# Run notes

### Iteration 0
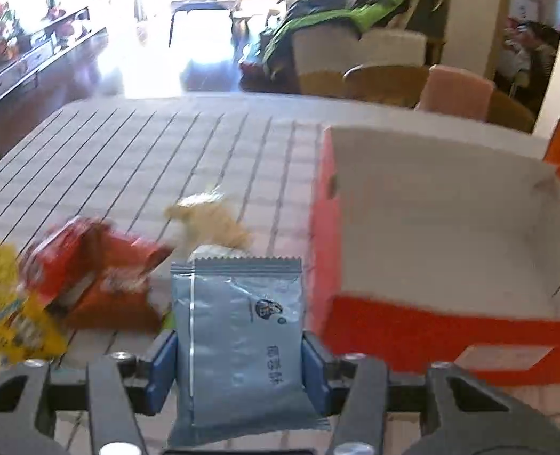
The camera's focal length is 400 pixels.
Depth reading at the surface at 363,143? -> 37.4 cm
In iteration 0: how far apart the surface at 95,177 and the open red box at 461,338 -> 45.2 cm

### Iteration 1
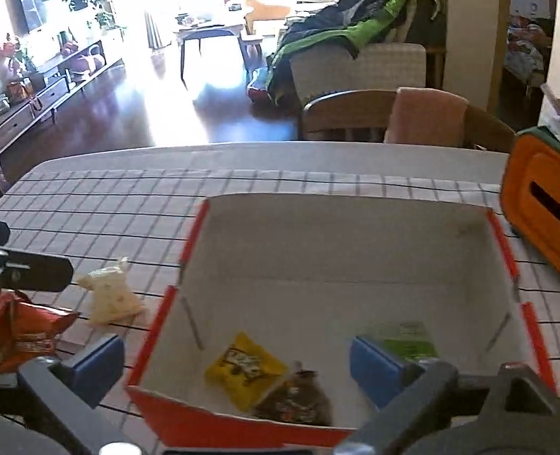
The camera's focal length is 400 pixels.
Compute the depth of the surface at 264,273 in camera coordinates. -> 41.5 cm
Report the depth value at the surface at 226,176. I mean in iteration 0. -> 48.4 cm

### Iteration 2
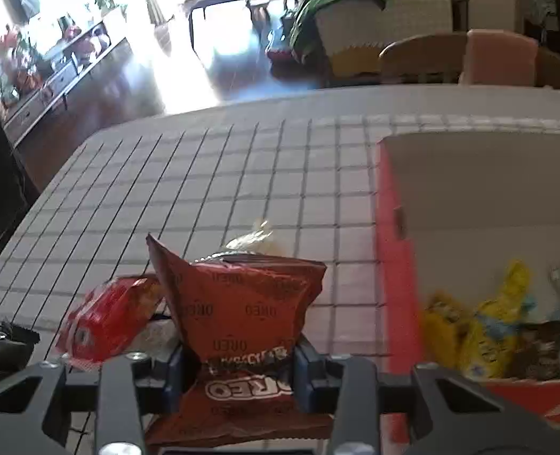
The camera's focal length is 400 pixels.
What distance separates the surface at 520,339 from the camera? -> 24.7 cm
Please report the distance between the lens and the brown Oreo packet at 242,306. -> 12.2 cm
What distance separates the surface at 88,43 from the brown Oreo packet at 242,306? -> 383.3 cm
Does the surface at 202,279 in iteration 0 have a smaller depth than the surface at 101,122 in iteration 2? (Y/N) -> Y

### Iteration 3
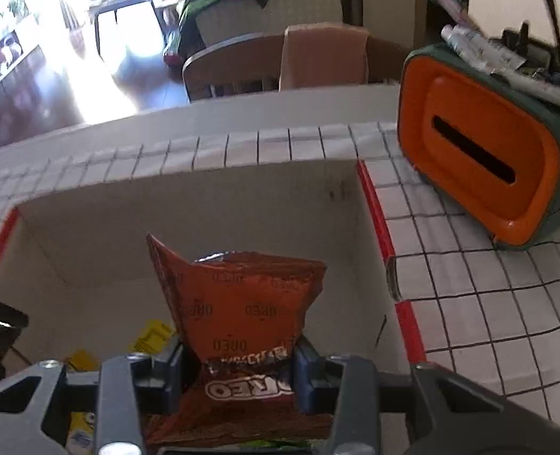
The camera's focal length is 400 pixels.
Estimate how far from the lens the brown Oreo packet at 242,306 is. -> 12.2 cm
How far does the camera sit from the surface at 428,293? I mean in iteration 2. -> 31.5 cm
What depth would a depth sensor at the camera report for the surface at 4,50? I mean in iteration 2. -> 232.4 cm
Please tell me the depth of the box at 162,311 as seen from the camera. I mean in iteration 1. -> 26.7 cm
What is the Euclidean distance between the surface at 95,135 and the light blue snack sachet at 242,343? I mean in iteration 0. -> 54.8 cm
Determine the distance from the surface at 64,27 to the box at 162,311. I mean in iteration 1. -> 408.4 cm
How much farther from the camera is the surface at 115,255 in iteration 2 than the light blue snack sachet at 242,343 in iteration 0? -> 29.4 cm
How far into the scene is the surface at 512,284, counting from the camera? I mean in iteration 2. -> 27.9 cm
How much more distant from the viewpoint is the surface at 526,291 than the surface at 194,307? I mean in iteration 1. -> 5.0 cm
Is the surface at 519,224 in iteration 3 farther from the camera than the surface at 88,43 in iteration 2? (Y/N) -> N
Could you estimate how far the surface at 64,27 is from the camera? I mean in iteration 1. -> 316.0 cm
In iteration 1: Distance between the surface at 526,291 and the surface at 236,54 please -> 379.3 cm
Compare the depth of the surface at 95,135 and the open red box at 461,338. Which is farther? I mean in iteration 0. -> the surface at 95,135
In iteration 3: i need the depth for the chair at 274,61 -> 69.4 cm
